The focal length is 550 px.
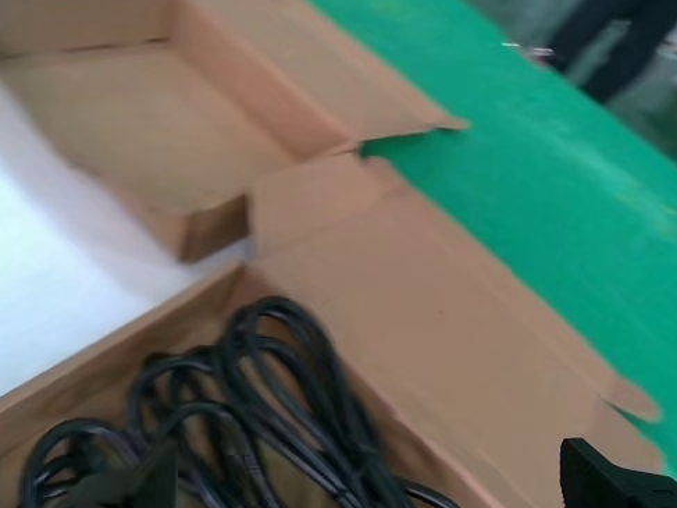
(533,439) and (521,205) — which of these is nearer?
(533,439)

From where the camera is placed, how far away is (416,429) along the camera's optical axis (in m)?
0.300

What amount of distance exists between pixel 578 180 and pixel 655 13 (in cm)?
135.9

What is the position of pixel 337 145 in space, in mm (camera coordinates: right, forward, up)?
(-1, 467, 94)

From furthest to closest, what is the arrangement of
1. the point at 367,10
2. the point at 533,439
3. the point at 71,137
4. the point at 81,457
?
the point at 367,10 > the point at 71,137 > the point at 533,439 > the point at 81,457

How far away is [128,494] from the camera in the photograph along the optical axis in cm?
11.3

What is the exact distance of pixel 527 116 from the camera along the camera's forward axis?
71.6 cm

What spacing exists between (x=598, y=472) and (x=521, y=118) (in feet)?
2.115

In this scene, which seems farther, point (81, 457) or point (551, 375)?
point (551, 375)

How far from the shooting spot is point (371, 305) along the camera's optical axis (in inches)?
13.89

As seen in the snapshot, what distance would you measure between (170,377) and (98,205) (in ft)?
0.549

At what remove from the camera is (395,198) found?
467mm

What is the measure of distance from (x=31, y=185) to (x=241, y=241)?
146 mm

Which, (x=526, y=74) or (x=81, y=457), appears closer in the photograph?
(x=81, y=457)

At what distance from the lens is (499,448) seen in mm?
317

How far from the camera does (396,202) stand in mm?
462

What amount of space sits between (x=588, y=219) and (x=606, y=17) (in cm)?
136.7

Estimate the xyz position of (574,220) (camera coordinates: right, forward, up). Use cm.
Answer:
(25.3, 58.1, 3.6)

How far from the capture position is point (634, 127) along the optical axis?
2.598 metres

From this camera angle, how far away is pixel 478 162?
58.5cm

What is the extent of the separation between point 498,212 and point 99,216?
1.182ft

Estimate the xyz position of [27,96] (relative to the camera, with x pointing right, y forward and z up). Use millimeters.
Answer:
(-237, 406, 120)

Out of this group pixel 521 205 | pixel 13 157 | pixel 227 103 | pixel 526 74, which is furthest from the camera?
pixel 526 74
